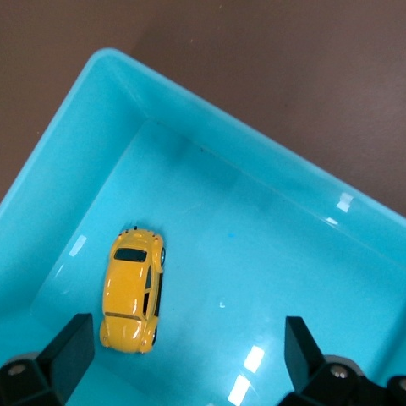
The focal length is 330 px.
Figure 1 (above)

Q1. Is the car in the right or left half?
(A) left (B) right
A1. A

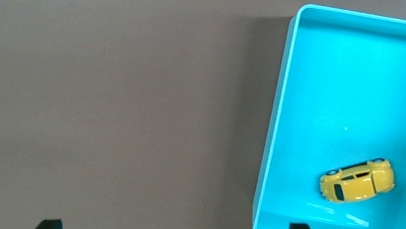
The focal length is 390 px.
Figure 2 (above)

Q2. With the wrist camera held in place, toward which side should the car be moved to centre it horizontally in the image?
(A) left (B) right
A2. A

